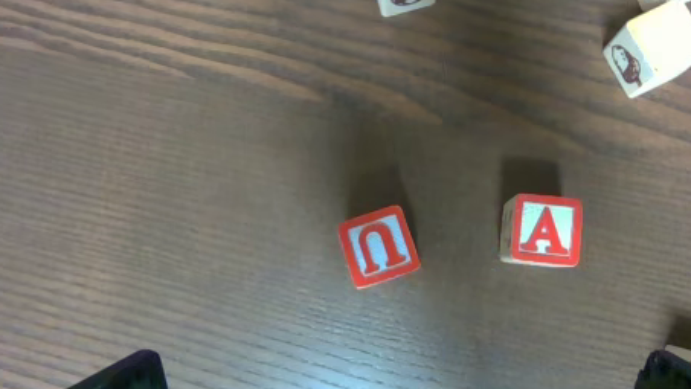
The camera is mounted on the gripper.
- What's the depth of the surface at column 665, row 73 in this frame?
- 21.6 cm.
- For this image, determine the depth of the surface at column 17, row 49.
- 28.8 cm.
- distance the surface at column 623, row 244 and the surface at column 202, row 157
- 21.8 cm.
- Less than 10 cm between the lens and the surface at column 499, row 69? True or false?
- False.
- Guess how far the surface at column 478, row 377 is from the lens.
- 23.2 cm.
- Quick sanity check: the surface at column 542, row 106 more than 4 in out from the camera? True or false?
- True.
